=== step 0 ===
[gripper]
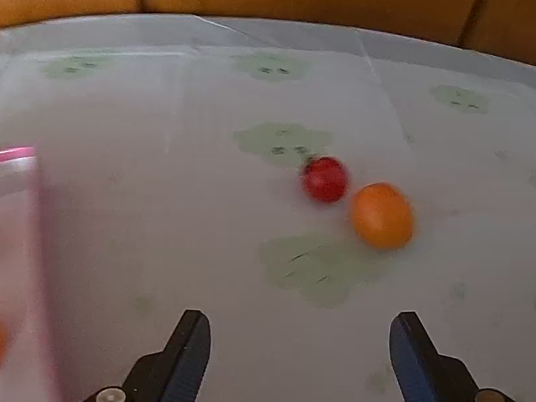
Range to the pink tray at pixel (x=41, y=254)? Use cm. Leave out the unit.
18.4
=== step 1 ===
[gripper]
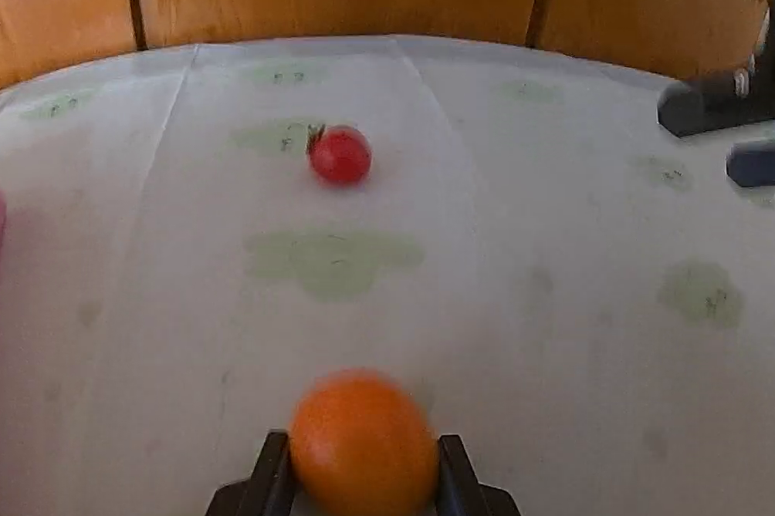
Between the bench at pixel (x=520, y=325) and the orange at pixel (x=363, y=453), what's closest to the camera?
orange
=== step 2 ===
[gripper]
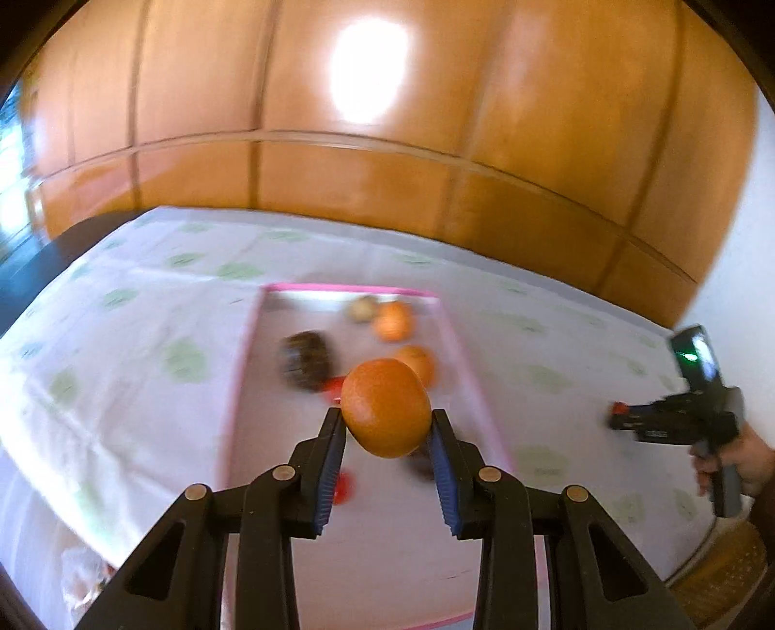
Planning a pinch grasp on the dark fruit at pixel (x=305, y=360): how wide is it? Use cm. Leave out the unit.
3.9
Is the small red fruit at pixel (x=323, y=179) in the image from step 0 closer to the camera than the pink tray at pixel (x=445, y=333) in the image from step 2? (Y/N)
Y.
